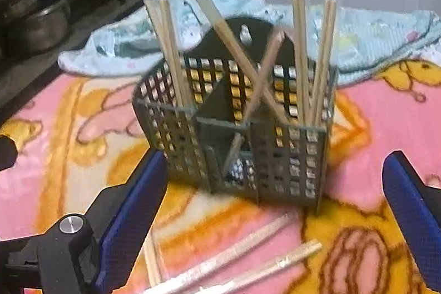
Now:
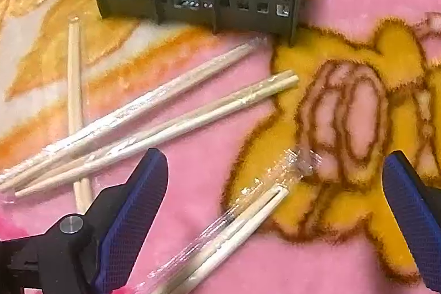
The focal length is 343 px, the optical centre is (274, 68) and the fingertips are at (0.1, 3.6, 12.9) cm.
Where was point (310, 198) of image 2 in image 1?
out of view
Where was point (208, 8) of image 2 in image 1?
[252, 188]
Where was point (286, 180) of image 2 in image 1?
out of view
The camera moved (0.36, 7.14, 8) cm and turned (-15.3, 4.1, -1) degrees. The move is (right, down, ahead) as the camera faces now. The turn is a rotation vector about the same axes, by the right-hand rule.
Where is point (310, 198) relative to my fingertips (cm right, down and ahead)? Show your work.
Same point in image 1: out of view, so can't triangulate
Depth ≈ 16.5 cm
Right of the camera ≈ 1.8 cm
Down from the camera ≈ 6.6 cm
Offset = (right, down, depth) − fingertips = (1.8, 6.6, 16.5) − (0.1, 3.6, 12.9) = (1.7, 3.0, 3.6) cm
Is that point where the fingertips would close? no
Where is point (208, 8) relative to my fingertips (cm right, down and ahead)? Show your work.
Same point in image 1: (252, 188)
Lens distortion: too large to triangulate
Depth ≈ 24.6 cm
Right of the camera = (x − centre x) × depth / focal length = (208 − 274) × 24.6 / 343 = -4.7 cm
Down from the camera = (y − centre y) × depth / focal length = (8 − 68) × 24.6 / 343 = -4.3 cm
Offset = (right, down, depth) − fingertips = (-4.7, -4.3, 24.6) − (0.1, 3.6, 12.9) = (-4.8, -7.9, 11.7) cm
Is that point where the fingertips would close? no
